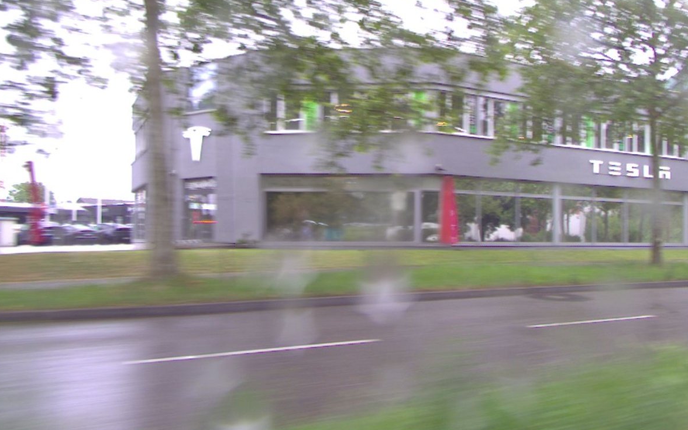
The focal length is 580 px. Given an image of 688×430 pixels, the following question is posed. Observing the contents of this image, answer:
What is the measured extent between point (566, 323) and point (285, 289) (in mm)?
4917

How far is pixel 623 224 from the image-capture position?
30586mm

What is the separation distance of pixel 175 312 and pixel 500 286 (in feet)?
23.6

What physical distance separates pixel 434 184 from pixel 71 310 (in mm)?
18489

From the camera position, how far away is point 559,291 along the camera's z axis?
13336mm

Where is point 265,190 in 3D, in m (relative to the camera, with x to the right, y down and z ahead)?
(-3.49, -1.04, 25.52)

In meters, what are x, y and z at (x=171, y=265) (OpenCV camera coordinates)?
(-3.37, 0.95, 11.27)

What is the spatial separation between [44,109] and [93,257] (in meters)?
4.46

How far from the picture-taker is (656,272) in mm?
15799

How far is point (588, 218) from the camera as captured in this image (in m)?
29.5

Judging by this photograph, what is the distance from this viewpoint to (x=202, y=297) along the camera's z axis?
9832 mm

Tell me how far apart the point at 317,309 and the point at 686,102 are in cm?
1666

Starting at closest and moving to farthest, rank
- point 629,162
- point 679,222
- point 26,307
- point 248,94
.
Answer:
point 26,307, point 248,94, point 629,162, point 679,222

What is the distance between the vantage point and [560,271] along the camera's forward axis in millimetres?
14504

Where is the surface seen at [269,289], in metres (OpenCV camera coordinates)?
(-1.37, 1.33, 10.64)

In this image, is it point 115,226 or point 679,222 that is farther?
point 115,226

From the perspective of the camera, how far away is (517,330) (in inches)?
325

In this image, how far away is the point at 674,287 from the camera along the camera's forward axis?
14.1 meters

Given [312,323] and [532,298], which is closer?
[312,323]

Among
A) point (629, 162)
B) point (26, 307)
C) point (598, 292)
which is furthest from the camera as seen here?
point (629, 162)

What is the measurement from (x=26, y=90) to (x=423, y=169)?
15630 millimetres

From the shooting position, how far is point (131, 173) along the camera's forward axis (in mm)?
34325

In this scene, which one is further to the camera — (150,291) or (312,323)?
(150,291)
